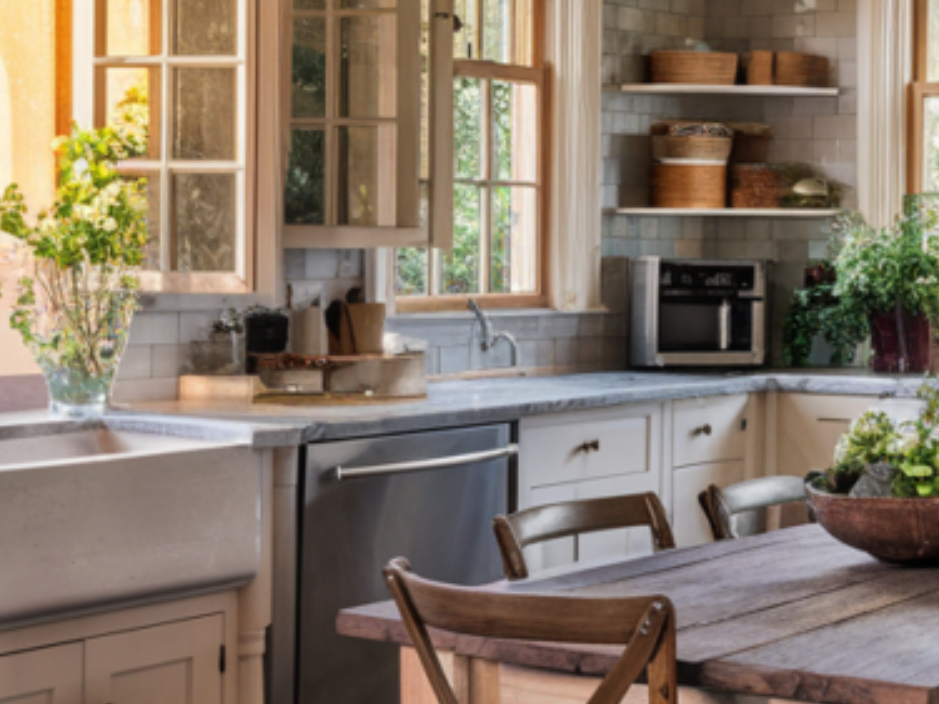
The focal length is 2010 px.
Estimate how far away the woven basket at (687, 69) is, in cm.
658.2
